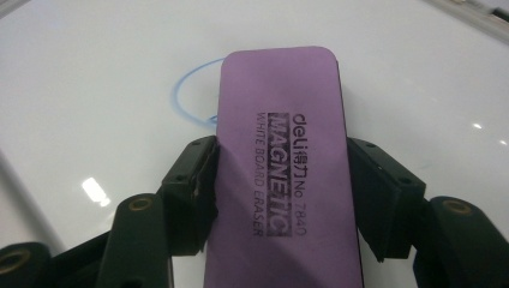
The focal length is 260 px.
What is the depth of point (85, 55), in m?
0.158
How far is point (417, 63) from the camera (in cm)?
14.2
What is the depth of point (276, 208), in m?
0.080
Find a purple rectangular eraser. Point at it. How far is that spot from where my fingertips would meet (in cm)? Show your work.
Where the fingertips would meet: pixel (274, 159), depth: about 11.2 cm
Purple rectangular eraser: pixel (283, 244), depth: about 7.6 cm
Forward = object depth - fingertip depth = 7.6 - 11.2 = -3.6 cm
Right of the fingertips: about 0.0 cm
Down from the fingertips: about 2.3 cm
Total distance = sqrt(forward^2 + right^2 + down^2) = sqrt((-3.6)^2 + 0.0^2 + 2.3^2) = 4.3 cm
